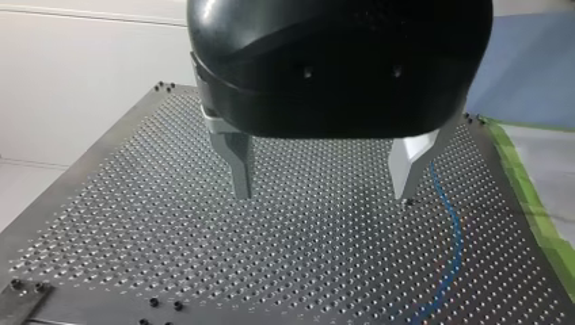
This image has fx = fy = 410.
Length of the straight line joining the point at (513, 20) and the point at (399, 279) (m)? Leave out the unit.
1.1

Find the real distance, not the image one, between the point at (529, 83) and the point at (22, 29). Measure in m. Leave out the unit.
1.8

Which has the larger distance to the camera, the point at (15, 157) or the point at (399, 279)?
point at (15, 157)

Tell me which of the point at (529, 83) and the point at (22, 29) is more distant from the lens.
point at (22, 29)

